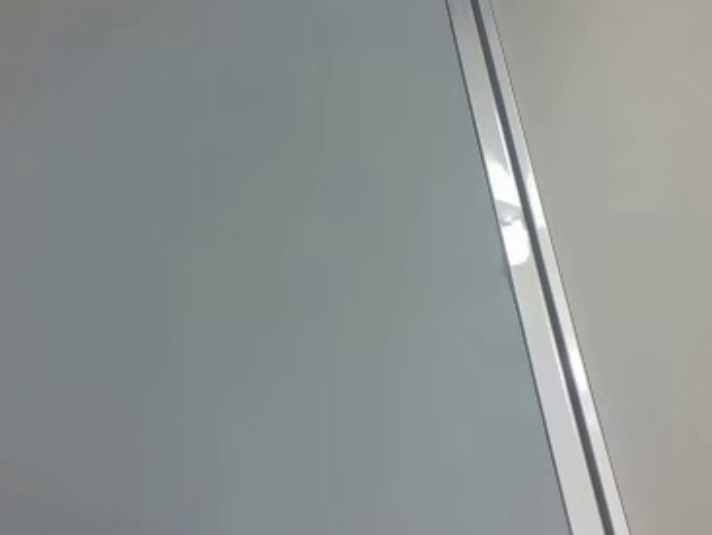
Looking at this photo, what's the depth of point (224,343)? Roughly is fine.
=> Close to 42 cm.
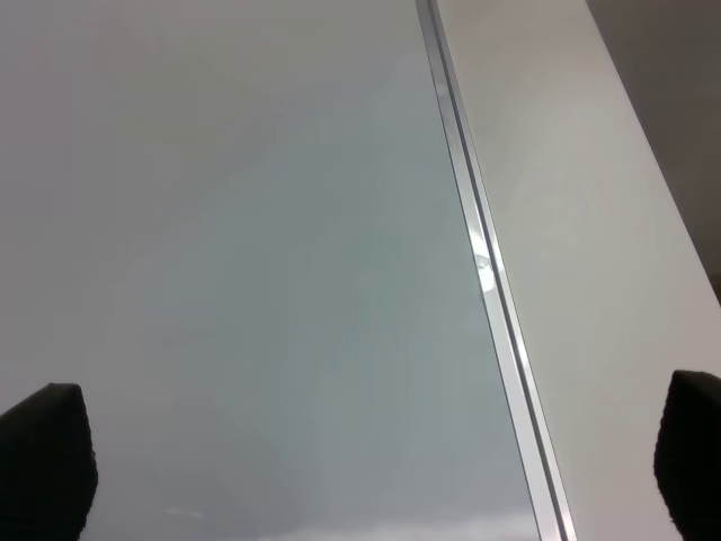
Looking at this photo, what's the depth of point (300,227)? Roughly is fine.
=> Close to 47 cm.
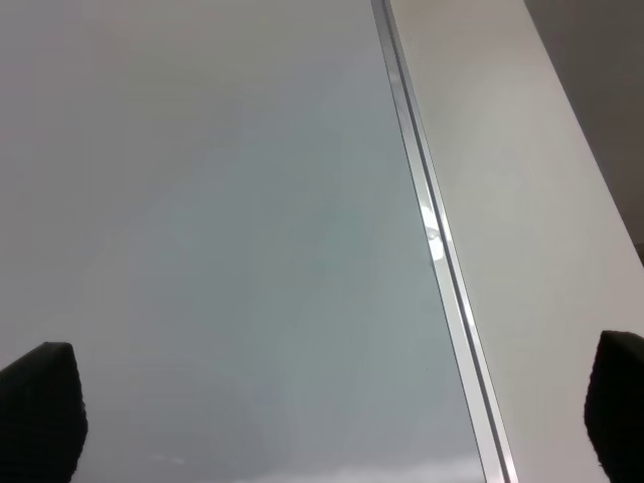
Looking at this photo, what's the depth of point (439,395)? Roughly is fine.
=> Close to 39 cm.
